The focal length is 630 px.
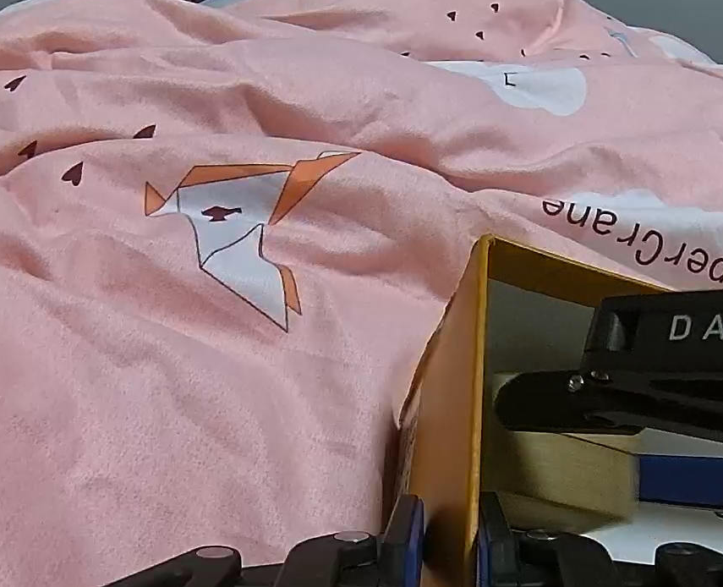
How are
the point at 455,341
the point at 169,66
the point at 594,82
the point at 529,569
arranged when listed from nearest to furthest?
the point at 529,569 < the point at 455,341 < the point at 169,66 < the point at 594,82

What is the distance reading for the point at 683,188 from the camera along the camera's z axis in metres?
0.397

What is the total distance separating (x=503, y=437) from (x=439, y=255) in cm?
14.1

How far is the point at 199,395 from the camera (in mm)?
222

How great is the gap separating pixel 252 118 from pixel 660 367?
28.1 centimetres

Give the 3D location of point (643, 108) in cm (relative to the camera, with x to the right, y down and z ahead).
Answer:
(22.6, -15.8, 46.9)

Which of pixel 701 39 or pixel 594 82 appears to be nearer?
pixel 594 82

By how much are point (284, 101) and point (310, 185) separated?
65 millimetres

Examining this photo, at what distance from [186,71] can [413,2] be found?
294 millimetres

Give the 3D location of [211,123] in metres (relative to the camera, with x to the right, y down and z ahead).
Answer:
(-0.084, -0.094, 0.336)

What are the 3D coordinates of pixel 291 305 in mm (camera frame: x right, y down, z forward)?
(-31, 5, 276)

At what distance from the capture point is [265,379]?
0.245 m

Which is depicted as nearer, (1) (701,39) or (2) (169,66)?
(2) (169,66)

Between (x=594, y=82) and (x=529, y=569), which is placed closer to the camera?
(x=529, y=569)

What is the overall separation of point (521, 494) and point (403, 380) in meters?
0.089

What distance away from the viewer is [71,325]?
216 millimetres

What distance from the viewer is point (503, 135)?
411 mm

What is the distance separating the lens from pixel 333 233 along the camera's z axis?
317mm

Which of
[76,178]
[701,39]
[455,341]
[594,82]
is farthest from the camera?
[701,39]

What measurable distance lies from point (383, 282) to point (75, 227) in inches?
5.97

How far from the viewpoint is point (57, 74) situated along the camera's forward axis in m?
0.328

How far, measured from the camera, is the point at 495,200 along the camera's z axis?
0.387m

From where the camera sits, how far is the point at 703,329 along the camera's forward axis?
0.359 feet
